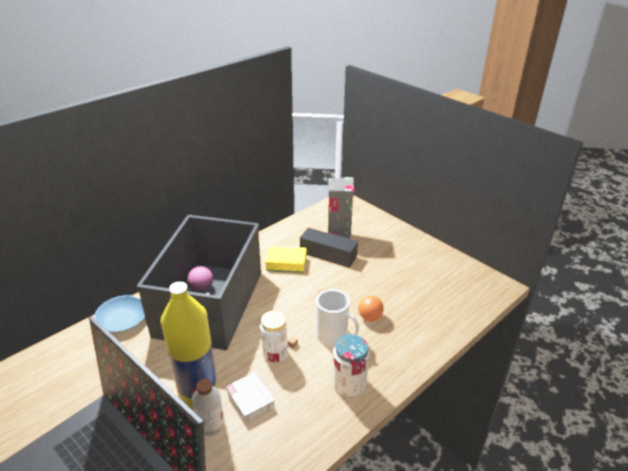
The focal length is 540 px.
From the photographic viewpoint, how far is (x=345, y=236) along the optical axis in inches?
63.28

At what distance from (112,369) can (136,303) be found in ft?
1.153

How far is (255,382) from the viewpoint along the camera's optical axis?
118.4cm

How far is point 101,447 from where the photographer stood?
1067mm

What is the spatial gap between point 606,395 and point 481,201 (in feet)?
4.407

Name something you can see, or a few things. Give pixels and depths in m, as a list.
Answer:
- bottle (187, 342): 1.036 m
- ball (371, 308): 1.332 m
- block (329, 246): 1.539 m
- jar (274, 337): 1.205 m

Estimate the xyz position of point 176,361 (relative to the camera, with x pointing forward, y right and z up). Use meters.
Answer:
(1.070, -0.275, -0.252)

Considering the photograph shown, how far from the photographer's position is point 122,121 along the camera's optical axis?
1.519m

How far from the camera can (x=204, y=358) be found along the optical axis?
3.556 feet

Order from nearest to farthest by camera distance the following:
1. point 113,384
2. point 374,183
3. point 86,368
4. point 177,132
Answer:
point 113,384 → point 86,368 → point 177,132 → point 374,183

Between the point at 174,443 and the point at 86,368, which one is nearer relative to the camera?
the point at 174,443

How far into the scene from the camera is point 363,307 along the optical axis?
4.394 feet

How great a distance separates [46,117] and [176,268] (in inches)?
19.91

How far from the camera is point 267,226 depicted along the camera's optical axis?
2.141 meters

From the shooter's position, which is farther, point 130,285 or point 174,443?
point 130,285

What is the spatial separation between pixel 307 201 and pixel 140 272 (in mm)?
1047

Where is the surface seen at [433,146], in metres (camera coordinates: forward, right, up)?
(1.529, 0.340, 0.253)

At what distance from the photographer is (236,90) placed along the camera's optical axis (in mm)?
1750
